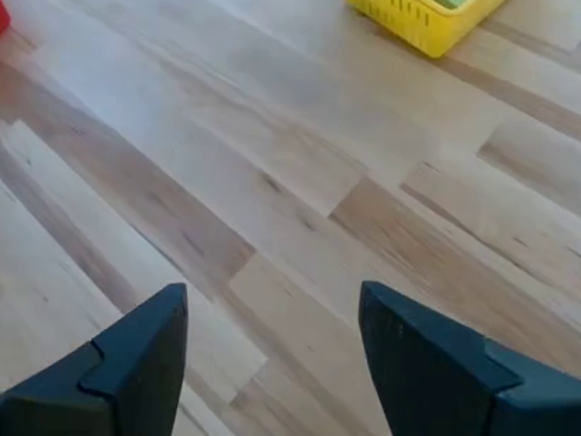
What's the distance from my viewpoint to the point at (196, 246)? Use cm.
29.6 centimeters.
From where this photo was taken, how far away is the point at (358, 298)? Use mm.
Somewhere near 275 millimeters.
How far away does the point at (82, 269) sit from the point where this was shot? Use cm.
Its depth is about 29.6 centimeters.
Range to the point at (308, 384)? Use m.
0.258 meters, roughly.
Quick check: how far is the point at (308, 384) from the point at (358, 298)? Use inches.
Close to 2.2 inches.
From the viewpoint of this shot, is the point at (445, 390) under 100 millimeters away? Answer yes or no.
yes
